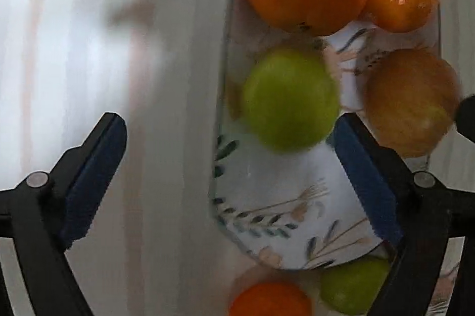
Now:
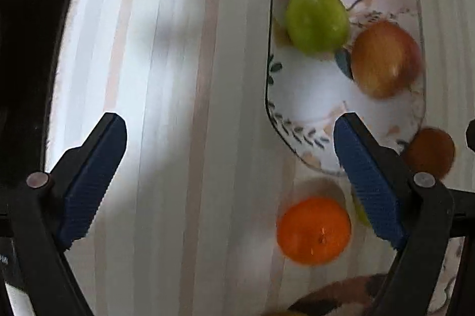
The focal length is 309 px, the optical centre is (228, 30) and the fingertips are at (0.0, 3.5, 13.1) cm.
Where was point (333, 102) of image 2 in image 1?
[306, 183]
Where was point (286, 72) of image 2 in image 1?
[243, 155]
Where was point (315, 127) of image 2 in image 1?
[280, 212]
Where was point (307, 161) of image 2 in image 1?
[265, 260]
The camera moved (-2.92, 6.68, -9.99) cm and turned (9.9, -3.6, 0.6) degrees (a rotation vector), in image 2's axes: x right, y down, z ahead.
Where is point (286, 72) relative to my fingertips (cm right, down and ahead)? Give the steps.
In image 1: (243, 155)
Lens distortion: small
Without the rotation = (243, 155) rotated by (-9.9, 3.6, -0.6) degrees = (267, 223)
Disparity in y = 223 − 72 = 151 px
Pixels from centre = 223 − 30 = 193 px
Depth = (focal length × move down − pixels from centre × move ahead) ÷ disparity = (309 × 6.68 − 193 × (-9.99)) ÷ 151 = (2064.12 − (-1928.07)) ÷ 151 = 3992.19 ÷ 151 = 26.4 cm
Right of the camera ≈ 5.1 cm
Down from the camera ≈ 3.7 cm
Offset = (right, down, depth) − fingertips = (5.1, 3.7, 26.4) − (0.0, 3.5, 13.1) = (5.1, 0.2, 13.3) cm
Between the fingers? no
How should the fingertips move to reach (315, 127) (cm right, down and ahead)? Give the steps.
In image 1: (280, 212)
Lens distortion: too large to triangulate
Estimated depth ≈ 25.7 cm
Right of the camera ≈ 7.7 cm
Down from the camera ≈ 8.6 cm
Offset = (right, down, depth) − fingertips = (7.7, 8.6, 25.7) − (0.0, 3.5, 13.1) = (7.7, 5.1, 12.6) cm
Between the fingers? no
